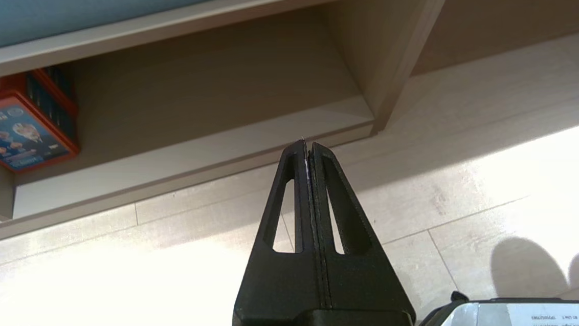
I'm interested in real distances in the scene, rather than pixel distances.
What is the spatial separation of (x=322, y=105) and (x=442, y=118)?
31.4 centimetres

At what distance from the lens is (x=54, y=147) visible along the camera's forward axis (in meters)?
0.640

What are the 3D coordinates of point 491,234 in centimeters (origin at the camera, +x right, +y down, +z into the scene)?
(42.7, 15.0, 70.9)

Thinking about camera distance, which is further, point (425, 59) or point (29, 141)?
point (425, 59)

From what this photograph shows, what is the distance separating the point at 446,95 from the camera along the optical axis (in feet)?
2.848

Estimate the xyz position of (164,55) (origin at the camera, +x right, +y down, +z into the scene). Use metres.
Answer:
(-0.308, -0.265, 0.810)

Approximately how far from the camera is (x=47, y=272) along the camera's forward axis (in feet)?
2.128

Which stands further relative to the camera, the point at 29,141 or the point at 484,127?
the point at 484,127

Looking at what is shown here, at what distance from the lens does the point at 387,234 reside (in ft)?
2.312

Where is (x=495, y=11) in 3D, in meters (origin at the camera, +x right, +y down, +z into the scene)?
(0.612, -0.452, 1.007)

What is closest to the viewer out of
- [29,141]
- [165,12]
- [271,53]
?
[165,12]

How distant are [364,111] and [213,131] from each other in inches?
13.29

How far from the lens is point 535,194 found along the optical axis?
75.1 centimetres

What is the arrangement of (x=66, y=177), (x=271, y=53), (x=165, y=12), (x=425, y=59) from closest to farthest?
(x=165, y=12), (x=66, y=177), (x=271, y=53), (x=425, y=59)

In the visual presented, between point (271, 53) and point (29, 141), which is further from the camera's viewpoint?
point (271, 53)

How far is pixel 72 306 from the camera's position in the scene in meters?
0.622

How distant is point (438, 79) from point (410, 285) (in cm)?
53.9

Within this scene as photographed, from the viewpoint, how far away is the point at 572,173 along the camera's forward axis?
0.777 m

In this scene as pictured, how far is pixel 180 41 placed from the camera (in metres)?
0.827

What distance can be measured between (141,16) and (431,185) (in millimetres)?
657

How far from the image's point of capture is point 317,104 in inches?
29.80

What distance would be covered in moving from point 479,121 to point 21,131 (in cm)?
98.9

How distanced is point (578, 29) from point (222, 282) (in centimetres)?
118.8
